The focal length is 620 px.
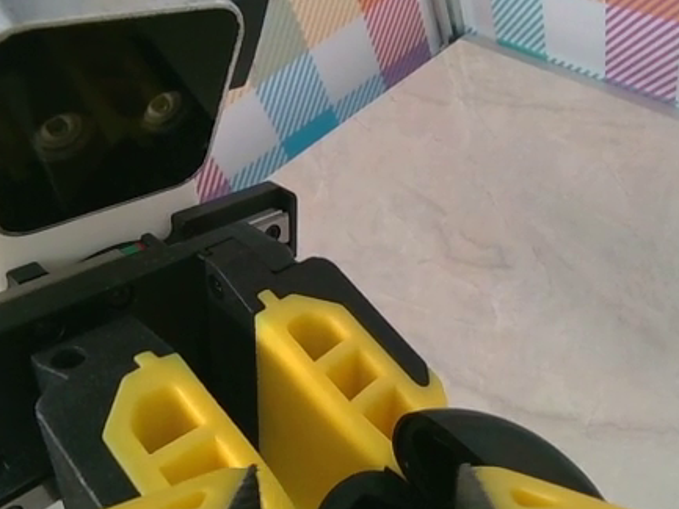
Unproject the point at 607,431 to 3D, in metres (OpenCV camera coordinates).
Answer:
(0.192, 0.127, 0.435)

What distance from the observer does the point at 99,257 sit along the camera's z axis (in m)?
0.148

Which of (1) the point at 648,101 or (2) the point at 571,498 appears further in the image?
(1) the point at 648,101

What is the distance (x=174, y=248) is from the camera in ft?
0.470

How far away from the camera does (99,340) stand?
0.401 ft

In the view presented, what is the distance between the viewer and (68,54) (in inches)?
3.91

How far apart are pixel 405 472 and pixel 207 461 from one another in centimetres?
3.5

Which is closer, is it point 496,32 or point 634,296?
point 634,296

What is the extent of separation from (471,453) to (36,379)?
88 mm

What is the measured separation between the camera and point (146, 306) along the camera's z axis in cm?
13.9

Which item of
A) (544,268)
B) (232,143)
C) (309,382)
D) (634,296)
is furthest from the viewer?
(232,143)

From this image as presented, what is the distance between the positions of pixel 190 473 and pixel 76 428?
2.1 cm

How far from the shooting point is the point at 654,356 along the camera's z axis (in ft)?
1.506

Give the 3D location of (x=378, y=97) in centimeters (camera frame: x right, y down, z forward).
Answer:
(5.1, -20.2, 79.8)

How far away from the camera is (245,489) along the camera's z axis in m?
0.084

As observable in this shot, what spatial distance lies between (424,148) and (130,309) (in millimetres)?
599

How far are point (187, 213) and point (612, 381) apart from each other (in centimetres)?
39.8

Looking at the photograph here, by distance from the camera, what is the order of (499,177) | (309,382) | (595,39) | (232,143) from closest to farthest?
(309,382), (499,177), (595,39), (232,143)

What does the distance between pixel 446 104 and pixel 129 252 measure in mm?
647

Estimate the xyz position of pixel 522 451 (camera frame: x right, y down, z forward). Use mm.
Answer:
(31, 33, 103)

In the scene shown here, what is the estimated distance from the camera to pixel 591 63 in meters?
0.703

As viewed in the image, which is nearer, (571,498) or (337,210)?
(571,498)

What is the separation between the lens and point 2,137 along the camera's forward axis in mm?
104
